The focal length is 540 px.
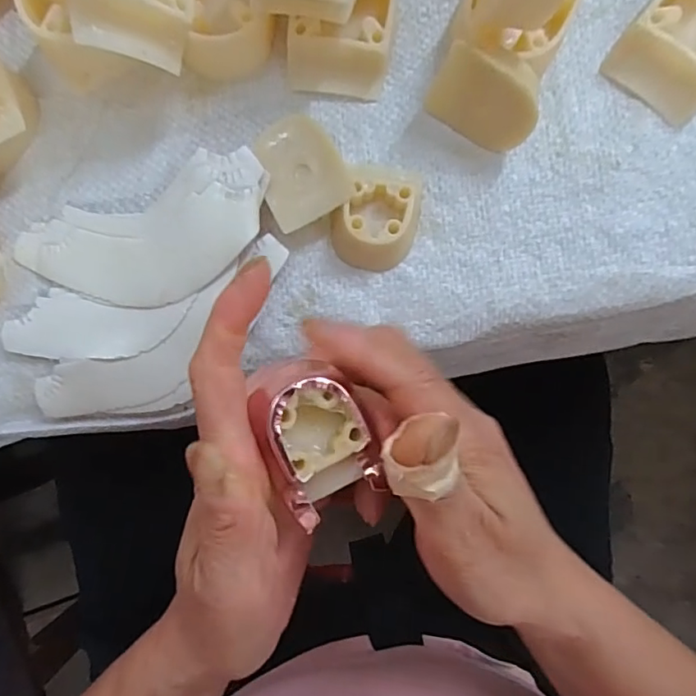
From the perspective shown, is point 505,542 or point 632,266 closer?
point 505,542

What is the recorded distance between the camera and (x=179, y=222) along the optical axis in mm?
240

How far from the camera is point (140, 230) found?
245mm

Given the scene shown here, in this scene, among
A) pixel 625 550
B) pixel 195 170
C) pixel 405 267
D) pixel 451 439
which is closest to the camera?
pixel 451 439

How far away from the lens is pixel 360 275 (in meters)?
0.262

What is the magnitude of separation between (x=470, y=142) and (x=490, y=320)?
0.269 ft

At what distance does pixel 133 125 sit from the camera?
10.49 inches

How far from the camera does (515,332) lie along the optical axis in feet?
0.893

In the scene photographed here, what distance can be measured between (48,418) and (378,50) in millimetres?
231

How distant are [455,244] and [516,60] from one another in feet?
0.246

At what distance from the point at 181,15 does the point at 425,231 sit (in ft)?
0.449

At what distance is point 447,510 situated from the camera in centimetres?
17.1

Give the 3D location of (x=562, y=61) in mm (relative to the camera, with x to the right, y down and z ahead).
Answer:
(95, -129, 274)

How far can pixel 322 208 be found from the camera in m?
0.248

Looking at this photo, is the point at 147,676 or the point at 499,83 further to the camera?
the point at 499,83

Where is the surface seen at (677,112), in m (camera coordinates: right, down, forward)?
(0.143, -0.102, 0.269)

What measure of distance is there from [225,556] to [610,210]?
22.7cm

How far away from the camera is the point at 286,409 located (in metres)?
0.173

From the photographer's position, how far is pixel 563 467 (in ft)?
1.657

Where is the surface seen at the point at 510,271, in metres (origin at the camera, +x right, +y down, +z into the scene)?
(0.072, -0.034, 0.263)

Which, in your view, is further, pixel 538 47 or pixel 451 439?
pixel 538 47

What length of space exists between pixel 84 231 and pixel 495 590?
23.2cm

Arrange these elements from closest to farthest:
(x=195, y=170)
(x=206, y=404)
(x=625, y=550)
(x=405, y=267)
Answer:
(x=206, y=404), (x=195, y=170), (x=405, y=267), (x=625, y=550)
